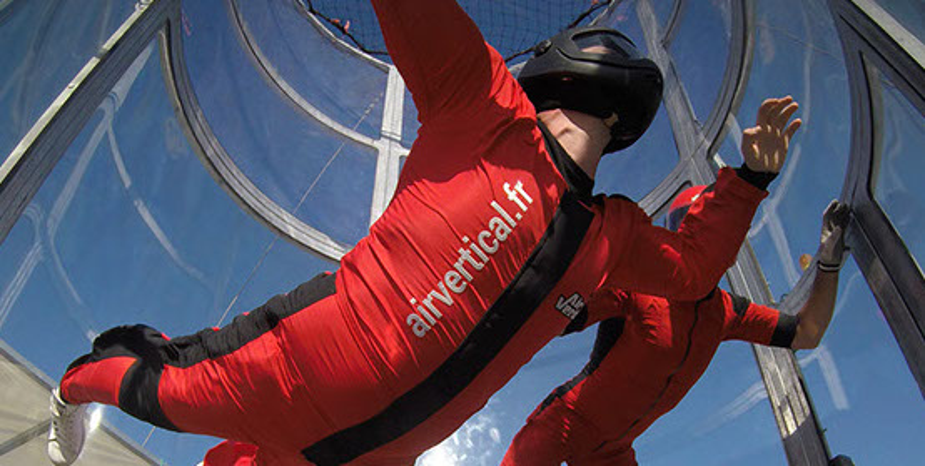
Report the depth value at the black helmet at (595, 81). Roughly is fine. 1.58 m
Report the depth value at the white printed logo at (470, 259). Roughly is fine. 1.39 m
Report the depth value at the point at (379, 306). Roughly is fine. 1.39 m
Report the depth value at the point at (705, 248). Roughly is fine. 1.67 m
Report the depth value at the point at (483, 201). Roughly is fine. 1.42 m
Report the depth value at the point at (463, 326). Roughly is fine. 1.40 m
